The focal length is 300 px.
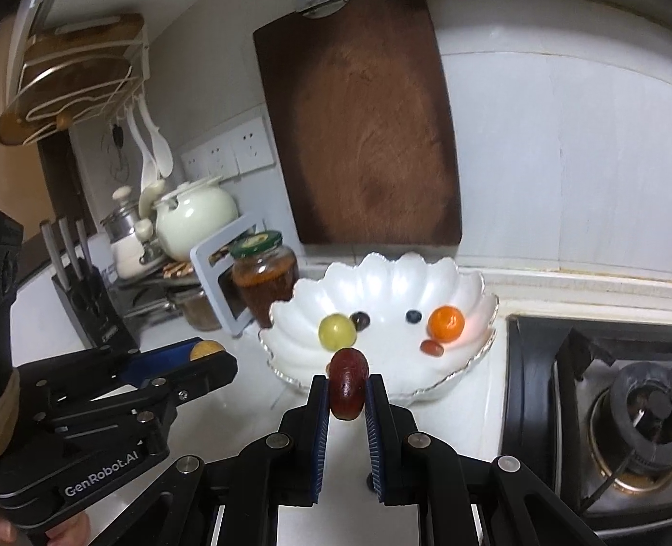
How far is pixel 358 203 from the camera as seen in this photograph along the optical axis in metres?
0.424

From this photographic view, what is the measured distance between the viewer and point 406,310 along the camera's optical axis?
0.419 meters

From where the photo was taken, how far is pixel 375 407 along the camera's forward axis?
0.310 feet

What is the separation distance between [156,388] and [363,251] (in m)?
0.422

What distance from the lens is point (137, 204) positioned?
0.499 m

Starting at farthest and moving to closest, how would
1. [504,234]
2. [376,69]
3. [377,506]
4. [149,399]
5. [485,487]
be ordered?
1. [504,234]
2. [376,69]
3. [377,506]
4. [149,399]
5. [485,487]

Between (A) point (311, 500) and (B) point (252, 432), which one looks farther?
(B) point (252, 432)

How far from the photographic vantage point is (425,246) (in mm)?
441

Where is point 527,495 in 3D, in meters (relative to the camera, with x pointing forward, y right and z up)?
(0.045, 0.046, -0.052)

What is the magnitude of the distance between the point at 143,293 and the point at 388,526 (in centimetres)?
73.7

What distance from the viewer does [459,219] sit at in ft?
1.190

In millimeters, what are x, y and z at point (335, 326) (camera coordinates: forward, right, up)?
(363, 0, -65)

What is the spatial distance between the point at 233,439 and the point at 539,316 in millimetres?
419

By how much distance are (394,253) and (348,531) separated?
38.9 centimetres

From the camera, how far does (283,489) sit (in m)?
0.061

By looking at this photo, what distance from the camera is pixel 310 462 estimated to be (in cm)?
7.0

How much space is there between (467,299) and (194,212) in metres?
0.432

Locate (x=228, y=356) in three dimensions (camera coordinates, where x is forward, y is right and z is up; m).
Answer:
(0.142, -0.055, -0.042)

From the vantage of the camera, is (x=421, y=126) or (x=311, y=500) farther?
(x=421, y=126)

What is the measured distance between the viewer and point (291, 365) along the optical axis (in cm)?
32.9

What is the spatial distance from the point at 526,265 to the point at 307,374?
343 millimetres

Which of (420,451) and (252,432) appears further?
(252,432)

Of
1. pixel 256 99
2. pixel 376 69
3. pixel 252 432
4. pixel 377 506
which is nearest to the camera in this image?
pixel 377 506
